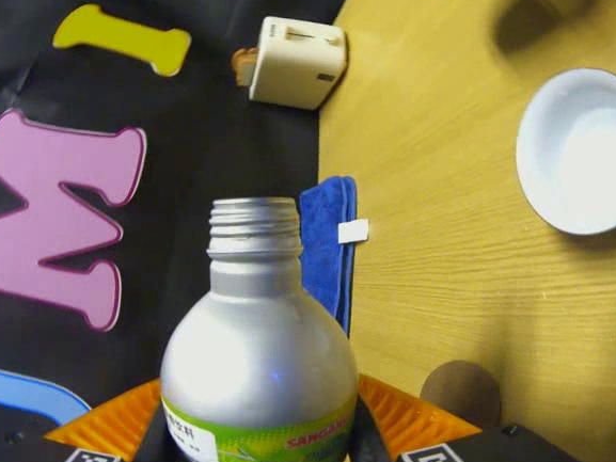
<question>How much distance separates the camera from the point at (x=69, y=86)?</question>
<answer>16 inches</answer>
<question>How much distance separates the camera from the point at (x=171, y=453)?</question>
<answer>3 inches</answer>
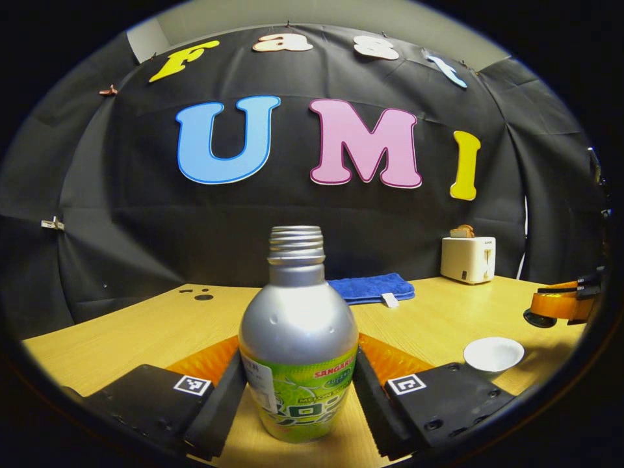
<question>How much distance separates the camera from the point at (x=243, y=338)?</question>
<answer>4 inches</answer>
<question>How much distance separates the camera from the point at (x=331, y=119)?</question>
<answer>20 inches</answer>
